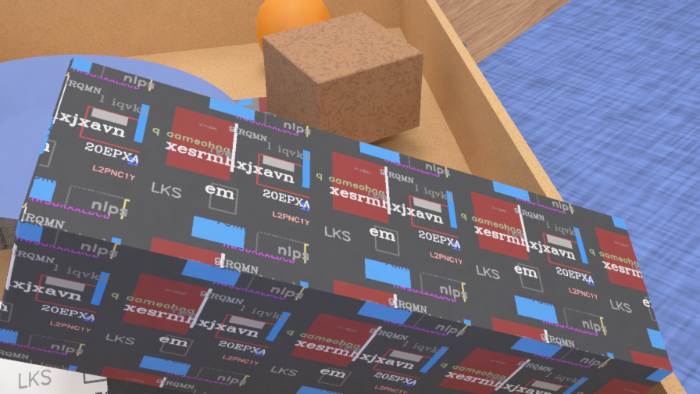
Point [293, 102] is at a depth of 56.1 centimetres.
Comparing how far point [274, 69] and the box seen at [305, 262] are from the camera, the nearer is the box seen at [305, 262].
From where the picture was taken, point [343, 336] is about 24.9 centimetres away.
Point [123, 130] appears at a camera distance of 23.9 centimetres.
